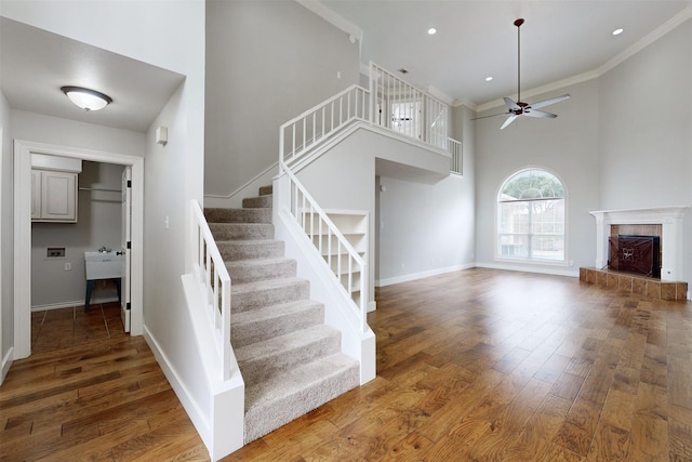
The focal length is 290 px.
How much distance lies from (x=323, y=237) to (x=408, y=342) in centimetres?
161

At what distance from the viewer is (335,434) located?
1.68 meters

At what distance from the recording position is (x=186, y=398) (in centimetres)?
194

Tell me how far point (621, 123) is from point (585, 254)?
9.21ft

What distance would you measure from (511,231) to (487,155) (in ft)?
7.32

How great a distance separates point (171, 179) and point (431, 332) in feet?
9.87

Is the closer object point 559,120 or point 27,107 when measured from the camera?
point 27,107

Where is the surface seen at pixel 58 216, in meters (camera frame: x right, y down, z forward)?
(-4.14, -0.20, 4.19)

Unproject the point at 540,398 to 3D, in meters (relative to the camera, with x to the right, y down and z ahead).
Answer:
(1.35, 1.16, 2.01)

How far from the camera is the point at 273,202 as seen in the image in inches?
130

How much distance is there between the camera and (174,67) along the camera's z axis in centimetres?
204

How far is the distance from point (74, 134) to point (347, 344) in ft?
10.8

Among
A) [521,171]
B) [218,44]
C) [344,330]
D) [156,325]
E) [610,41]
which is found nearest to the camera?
[344,330]

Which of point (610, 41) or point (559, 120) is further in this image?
point (559, 120)

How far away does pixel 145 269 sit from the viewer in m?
3.21

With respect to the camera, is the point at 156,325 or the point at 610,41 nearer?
the point at 156,325

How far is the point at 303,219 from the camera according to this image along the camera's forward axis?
116 inches

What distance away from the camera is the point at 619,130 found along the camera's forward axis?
589cm

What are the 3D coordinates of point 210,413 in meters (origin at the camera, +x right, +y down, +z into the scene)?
(-0.73, 0.98, 1.55)

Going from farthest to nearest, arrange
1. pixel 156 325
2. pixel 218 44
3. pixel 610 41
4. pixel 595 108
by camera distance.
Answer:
pixel 595 108, pixel 610 41, pixel 218 44, pixel 156 325

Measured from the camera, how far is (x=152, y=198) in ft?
9.61

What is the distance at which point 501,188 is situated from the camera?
26.2 feet

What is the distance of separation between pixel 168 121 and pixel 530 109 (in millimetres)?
5038
